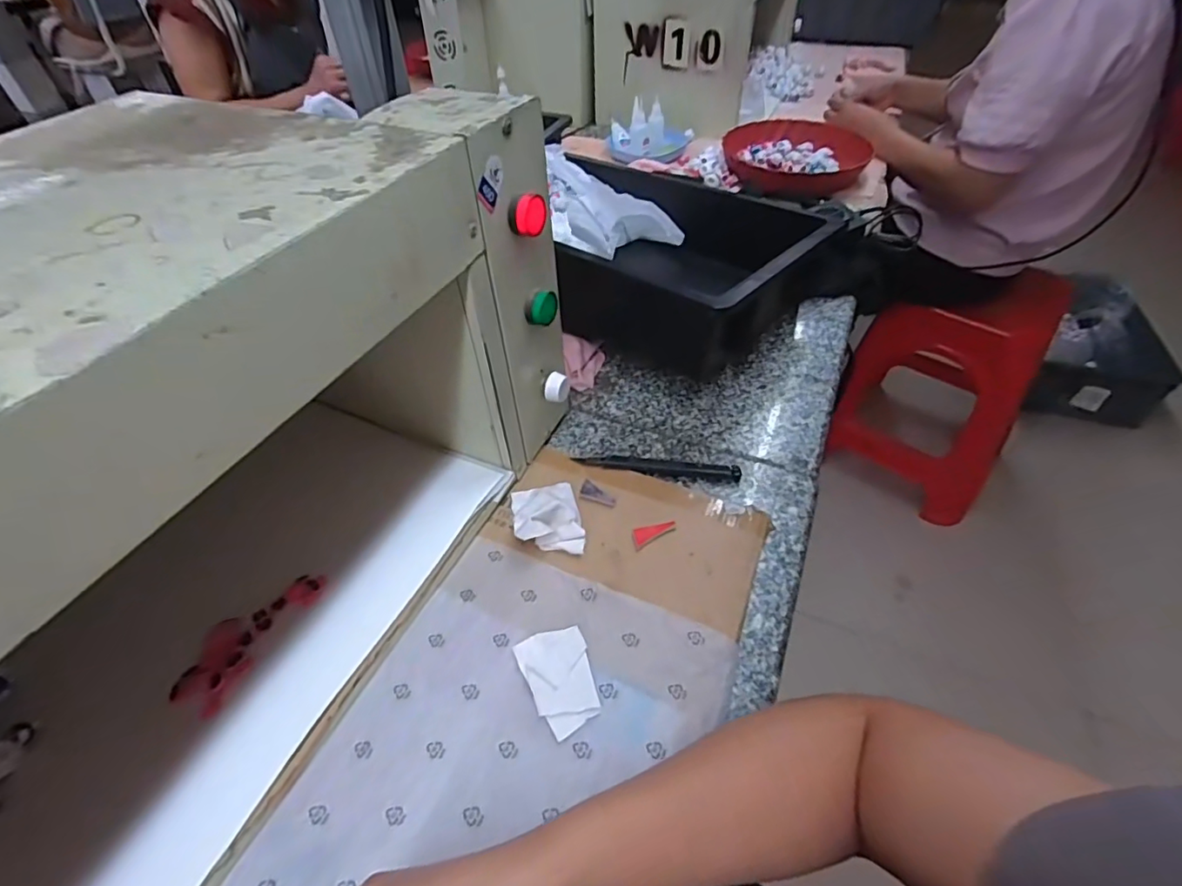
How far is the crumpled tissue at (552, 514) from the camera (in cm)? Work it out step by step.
Endpoints: (513, 530), (585, 530)
Real size ≈ 5.9 cm
Apparent size = 585 − 513 = 72 px
Focal length ≈ 550 px
Distance from the camera = focal length × real size ÷ apparent size = 550 × 5.9 ÷ 72 = 45.1 cm
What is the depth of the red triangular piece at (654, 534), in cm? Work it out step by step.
Endpoints: (633, 545), (674, 521)
Real size ≈ 3.8 cm
Apparent size = √((674 − 633)² + (545 − 521)²) = 48 px
Distance from the camera = focal length × real size ÷ apparent size = 550 × 3.8 ÷ 48 = 43.5 cm
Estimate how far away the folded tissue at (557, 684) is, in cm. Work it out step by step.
Endpoints: (538, 632), (578, 729)
Real size ≈ 7.0 cm
Apparent size = √((578 − 538)² + (729 − 632)²) = 105 px
Distance from the camera = focal length × real size ÷ apparent size = 550 × 7.0 ÷ 105 = 36.7 cm
